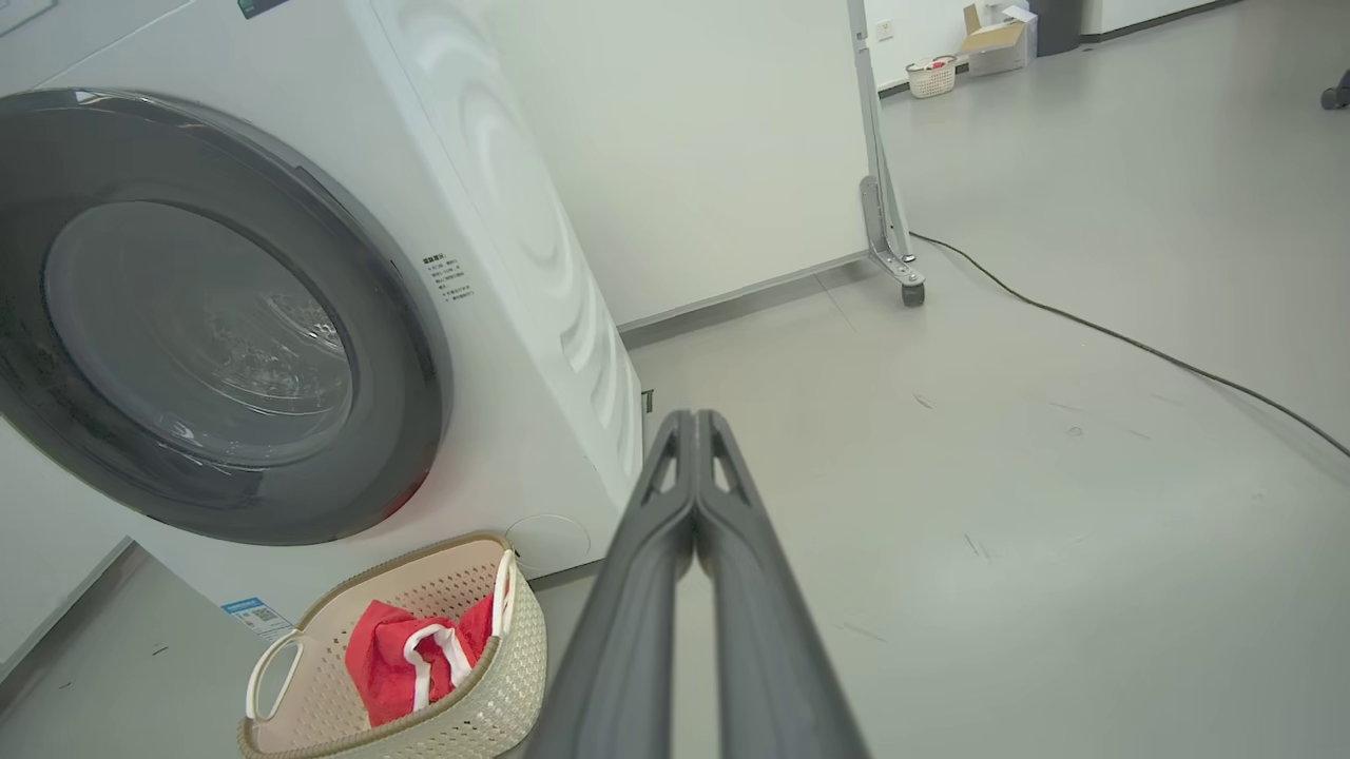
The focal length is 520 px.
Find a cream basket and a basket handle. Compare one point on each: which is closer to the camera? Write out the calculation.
Cream basket: at (434, 581), depth ≈ 66.4 cm
Basket handle: at (255, 715), depth ≈ 51.7 cm
Compare the depths: 51.7 < 66.4
Closer to the camera: basket handle
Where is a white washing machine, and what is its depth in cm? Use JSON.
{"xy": [316, 365], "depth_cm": 55.7}
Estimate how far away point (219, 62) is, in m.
0.38
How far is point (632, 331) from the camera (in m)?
1.31
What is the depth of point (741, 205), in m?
1.06
